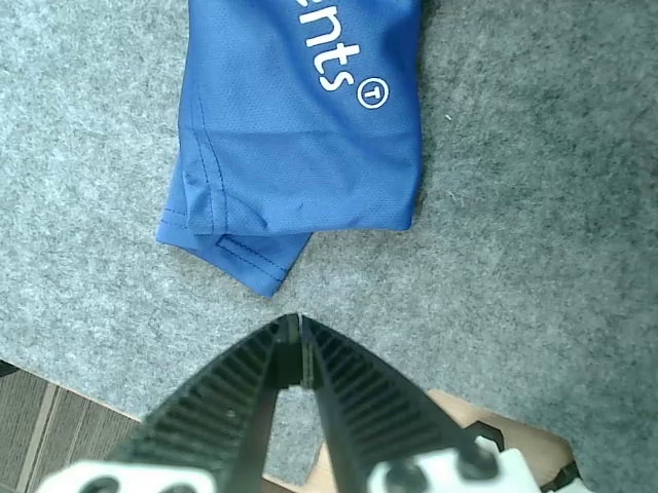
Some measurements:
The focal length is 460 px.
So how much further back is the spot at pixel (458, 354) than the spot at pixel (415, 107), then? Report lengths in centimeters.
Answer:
4.1 cm
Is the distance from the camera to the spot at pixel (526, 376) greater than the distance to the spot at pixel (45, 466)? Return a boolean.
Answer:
false
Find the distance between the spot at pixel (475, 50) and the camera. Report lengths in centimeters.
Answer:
20.7 cm
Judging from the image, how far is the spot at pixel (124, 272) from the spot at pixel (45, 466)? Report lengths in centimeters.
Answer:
111.0 cm
